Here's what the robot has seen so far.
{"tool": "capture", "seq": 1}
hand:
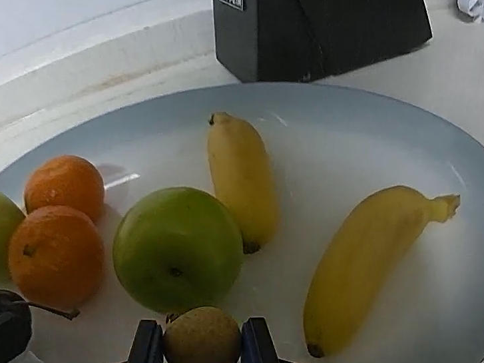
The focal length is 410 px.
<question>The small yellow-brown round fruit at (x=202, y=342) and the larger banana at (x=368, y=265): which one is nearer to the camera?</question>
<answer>small yellow-brown round fruit</answer>
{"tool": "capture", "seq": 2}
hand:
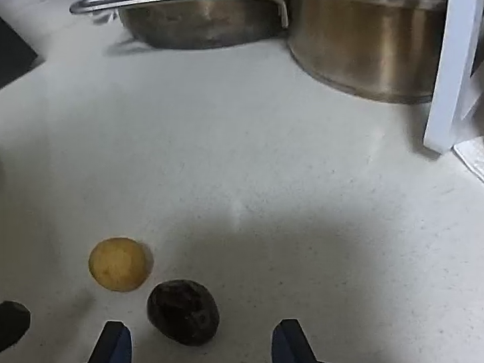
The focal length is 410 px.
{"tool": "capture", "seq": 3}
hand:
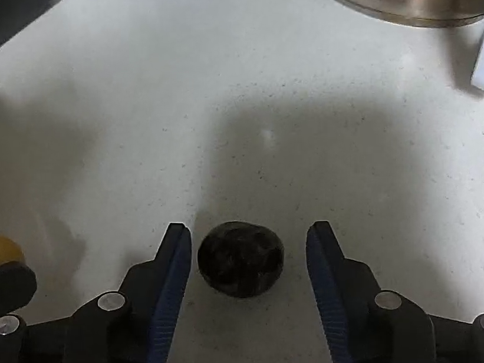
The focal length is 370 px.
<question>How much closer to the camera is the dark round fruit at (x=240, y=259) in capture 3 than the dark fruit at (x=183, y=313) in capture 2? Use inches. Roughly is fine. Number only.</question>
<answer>2</answer>
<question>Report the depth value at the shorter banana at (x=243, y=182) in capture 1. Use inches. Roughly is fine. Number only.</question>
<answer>7</answer>
